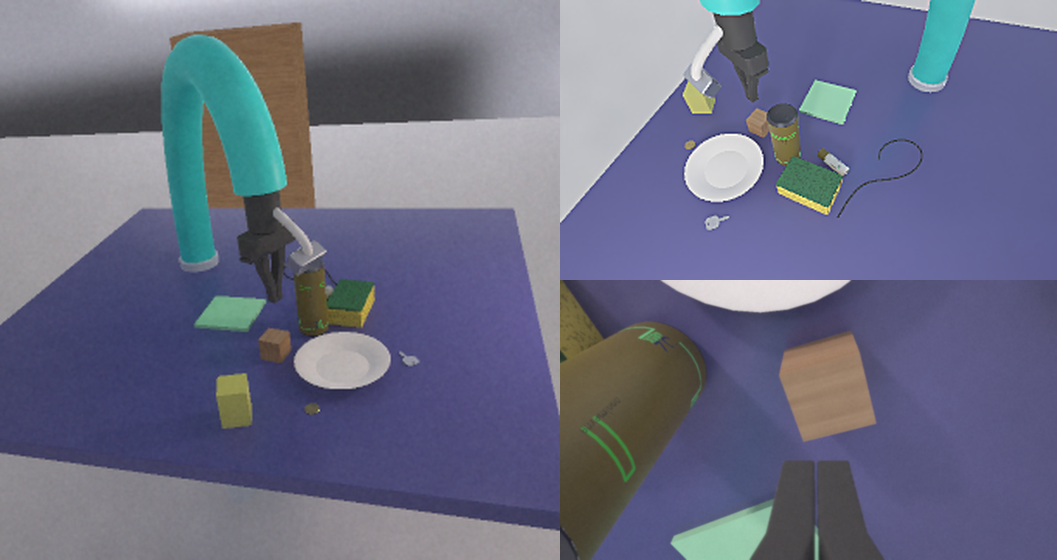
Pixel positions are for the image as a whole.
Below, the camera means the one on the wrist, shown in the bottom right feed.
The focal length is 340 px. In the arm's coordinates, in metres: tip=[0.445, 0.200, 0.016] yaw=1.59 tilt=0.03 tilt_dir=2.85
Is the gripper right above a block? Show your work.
Block: at (826, 387)
Spot straight below the gripper: (814, 388)
Offset right in the picture ≈ 0.006 m
Offset up in the picture ≈ 0.001 m
Picture right, in the arm's axes = (cos(yaw), sin(yaw)) = (cos(1.59), sin(1.59)) = (-0.019, 1.000)
Picture up, in the arm's axes = (-sin(yaw), cos(yaw)) = (-1.000, -0.019)
Move = offset right × picture right + offset up × picture up = 0.006 × (-0.019, 1.000) + 0.001 × (-1.000, -0.019) = (-0.001, 0.006) m
New position = tip + move = (0.445, 0.200) + (-0.001, 0.006) = (0.444, 0.206) m
Length of the move = √((-0.001)² + 0.006²) = 0.006 m
Lined up (within 0.02 m)? 0.006 < 0.02, so yes
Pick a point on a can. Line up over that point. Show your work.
Can: at (619, 424)
Spot straight below the gripper: (814, 388)
Offset right in the picture ≈ -0.066 m
Offset up in the picture ≈ 0.011 m (as if seen from straight overhead; perspective puts the point's pixel below the landing spot)
Picture right, in the arm's axes = (cos(yaw), sin(yaw)) = (cos(1.59), sin(1.59)) = (-0.019, 1.000)
Picture up, in the arm's axes = (-sin(yaw), cos(yaw)) = (-1.000, -0.019)
Move = offset right × picture right + offset up × picture up = -0.066 × (-0.019, 1.000) + 0.011 × (-1.000, -0.019) = (-0.010, -0.066) m
New position = tip + move = (0.445, 0.200) + (-0.010, -0.066) = (0.435, 0.134) m
Length of the move = √((-0.010)² + (-0.066)²) = 0.067 m
Already lined up (within 0.02 m)? 0.067 ≥ 0.02, so no
